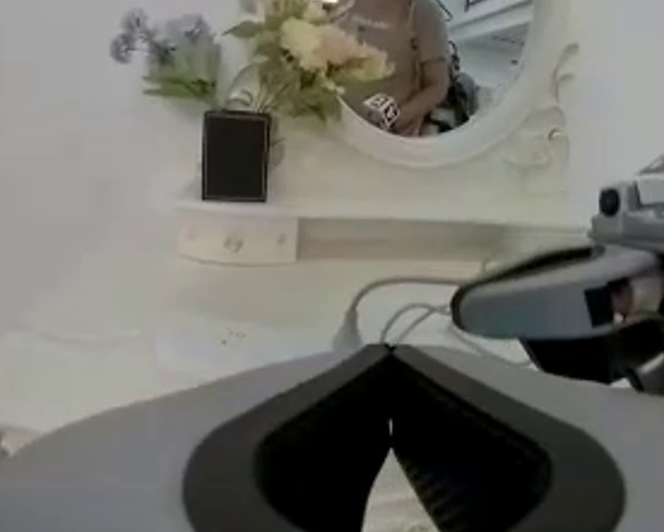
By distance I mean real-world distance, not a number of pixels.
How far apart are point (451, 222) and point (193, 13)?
540mm

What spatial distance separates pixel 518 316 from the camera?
164mm

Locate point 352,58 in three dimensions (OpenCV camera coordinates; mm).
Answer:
(22, -281, 441)

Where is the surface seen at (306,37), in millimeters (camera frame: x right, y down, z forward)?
(-41, -293, 410)

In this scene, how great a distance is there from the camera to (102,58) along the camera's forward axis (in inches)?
19.45

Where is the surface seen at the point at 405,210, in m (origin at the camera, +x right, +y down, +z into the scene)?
(0.110, -0.082, 0.537)

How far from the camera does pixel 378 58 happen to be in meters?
0.446

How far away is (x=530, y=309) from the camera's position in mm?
161

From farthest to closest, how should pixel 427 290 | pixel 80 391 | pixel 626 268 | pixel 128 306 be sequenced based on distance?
pixel 427 290 > pixel 128 306 > pixel 80 391 > pixel 626 268

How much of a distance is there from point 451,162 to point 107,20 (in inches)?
25.71

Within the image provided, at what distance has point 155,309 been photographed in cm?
43.8

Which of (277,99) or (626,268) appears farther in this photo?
(277,99)

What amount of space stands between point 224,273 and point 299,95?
0.276 meters

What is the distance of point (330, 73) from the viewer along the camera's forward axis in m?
0.447

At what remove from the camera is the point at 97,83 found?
0.510 meters

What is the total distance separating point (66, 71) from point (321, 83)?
465mm

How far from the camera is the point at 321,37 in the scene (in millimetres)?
411

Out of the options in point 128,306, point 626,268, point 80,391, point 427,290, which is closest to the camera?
point 626,268

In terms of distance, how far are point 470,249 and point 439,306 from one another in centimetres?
19.4

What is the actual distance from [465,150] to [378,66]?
247 millimetres

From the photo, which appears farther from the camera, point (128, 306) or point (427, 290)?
point (427, 290)

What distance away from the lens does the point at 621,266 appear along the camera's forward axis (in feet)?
0.463
